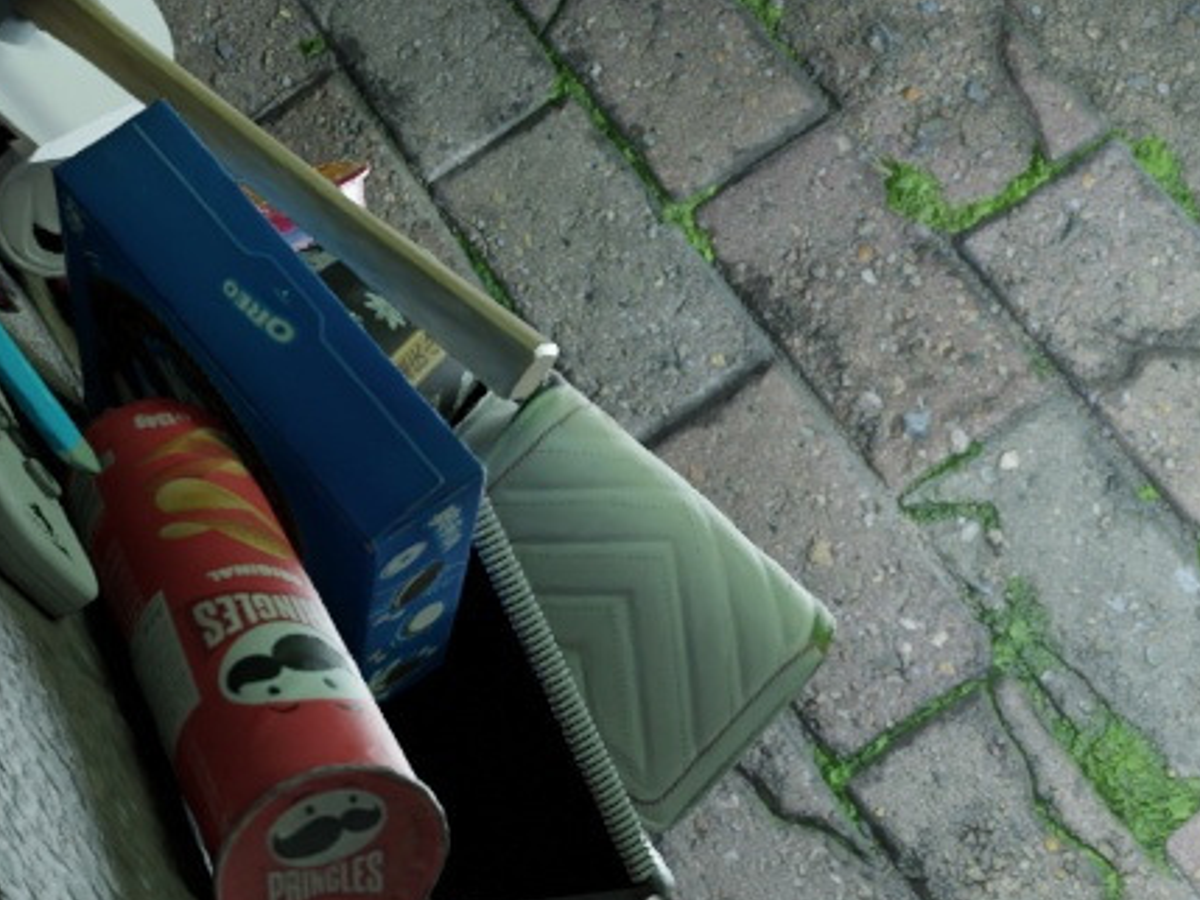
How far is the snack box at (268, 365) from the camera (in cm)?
103.5
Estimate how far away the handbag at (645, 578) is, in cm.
123.6
